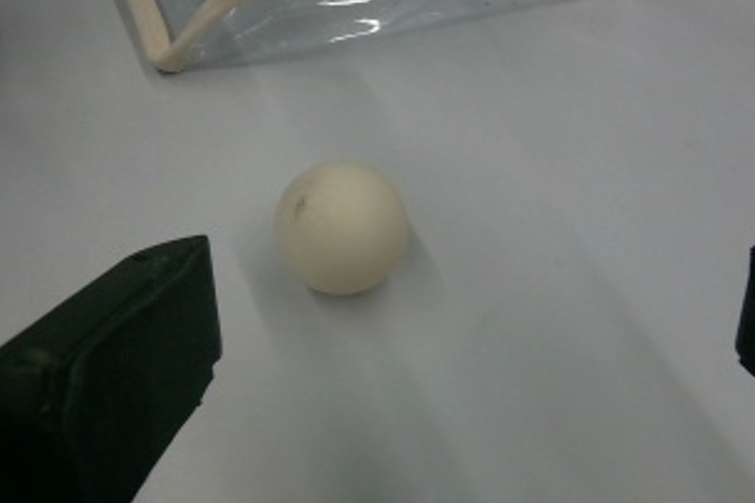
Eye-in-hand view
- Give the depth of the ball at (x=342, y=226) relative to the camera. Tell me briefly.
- Seen from the camera, the ball at (x=342, y=226) lies at a depth of 14.3 centimeters.
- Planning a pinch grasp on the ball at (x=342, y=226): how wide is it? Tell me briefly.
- In reality, the ball at (x=342, y=226) is 3.8 centimeters wide.
